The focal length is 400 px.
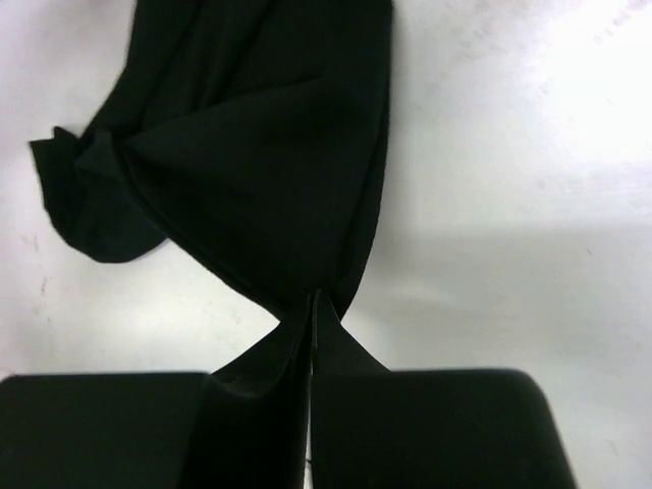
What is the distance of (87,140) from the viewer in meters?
0.32

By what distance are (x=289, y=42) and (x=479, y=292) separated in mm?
163

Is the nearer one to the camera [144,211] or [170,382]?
[170,382]

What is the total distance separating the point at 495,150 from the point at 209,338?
230 millimetres

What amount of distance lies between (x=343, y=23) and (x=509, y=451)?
0.21 meters

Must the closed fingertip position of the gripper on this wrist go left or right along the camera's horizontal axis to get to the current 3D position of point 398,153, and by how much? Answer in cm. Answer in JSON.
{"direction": "right", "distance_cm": 4.0}

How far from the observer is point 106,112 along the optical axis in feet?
0.98

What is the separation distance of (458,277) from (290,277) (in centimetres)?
9.2

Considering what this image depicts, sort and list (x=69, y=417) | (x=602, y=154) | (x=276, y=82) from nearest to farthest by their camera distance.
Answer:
(x=69, y=417) → (x=602, y=154) → (x=276, y=82)

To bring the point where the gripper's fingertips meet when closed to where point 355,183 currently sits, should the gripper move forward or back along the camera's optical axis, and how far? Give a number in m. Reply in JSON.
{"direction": "forward", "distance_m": 0.054}

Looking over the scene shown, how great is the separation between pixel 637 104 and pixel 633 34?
0.081ft

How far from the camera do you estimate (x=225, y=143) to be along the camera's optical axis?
239 millimetres

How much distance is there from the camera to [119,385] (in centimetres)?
3.4

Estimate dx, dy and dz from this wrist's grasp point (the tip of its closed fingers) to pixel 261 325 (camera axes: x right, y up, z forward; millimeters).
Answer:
(-39, -32, 116)

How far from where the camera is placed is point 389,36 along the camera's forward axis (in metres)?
0.18

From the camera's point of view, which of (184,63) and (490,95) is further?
(184,63)

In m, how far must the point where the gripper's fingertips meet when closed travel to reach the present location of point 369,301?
0.08

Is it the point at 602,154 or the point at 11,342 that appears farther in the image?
the point at 11,342

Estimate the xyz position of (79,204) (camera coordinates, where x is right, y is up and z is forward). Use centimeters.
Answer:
(-20.9, 3.7, 33.5)

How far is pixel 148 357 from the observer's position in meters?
0.34

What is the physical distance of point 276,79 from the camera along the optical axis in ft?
0.73

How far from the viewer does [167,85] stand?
0.882 feet

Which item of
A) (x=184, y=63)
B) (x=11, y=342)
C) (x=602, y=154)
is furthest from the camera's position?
(x=11, y=342)

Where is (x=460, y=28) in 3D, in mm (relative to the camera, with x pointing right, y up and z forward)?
(57, 95, 170)

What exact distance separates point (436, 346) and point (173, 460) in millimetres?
190

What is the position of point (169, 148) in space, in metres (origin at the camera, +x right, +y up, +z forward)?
(-0.103, 0.065, 0.259)

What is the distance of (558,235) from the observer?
166 millimetres
